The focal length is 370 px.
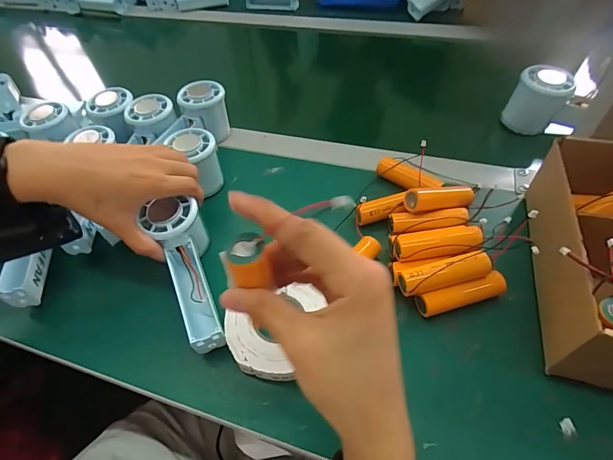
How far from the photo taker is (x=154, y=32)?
80.1 centimetres

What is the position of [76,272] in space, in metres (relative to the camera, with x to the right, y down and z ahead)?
(-0.236, 0.044, 0.356)

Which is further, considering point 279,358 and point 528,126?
point 528,126

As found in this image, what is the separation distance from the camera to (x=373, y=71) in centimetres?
107.8

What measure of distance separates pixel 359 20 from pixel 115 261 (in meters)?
0.608

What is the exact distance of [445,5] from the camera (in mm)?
685

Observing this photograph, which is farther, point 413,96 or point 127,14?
point 413,96

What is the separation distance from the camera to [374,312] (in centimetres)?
16.4

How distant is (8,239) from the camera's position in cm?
26.6

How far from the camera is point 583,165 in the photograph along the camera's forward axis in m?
0.353

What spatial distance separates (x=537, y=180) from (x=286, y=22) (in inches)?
21.75

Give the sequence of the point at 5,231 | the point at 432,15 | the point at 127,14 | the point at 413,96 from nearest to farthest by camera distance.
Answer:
the point at 5,231, the point at 432,15, the point at 127,14, the point at 413,96

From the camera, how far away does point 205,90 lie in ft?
1.476

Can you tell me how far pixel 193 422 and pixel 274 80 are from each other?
1044 mm

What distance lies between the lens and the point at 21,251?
0.919 feet

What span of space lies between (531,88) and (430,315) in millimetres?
306

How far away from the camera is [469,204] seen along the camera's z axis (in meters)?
0.378

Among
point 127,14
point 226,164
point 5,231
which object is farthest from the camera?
point 127,14

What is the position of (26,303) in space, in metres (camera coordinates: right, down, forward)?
(-0.261, 0.068, 0.319)

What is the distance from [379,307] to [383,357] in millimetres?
21

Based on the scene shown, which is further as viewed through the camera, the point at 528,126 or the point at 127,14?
the point at 127,14

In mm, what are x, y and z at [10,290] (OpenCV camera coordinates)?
(-260, 53, 301)

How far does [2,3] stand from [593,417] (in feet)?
4.042
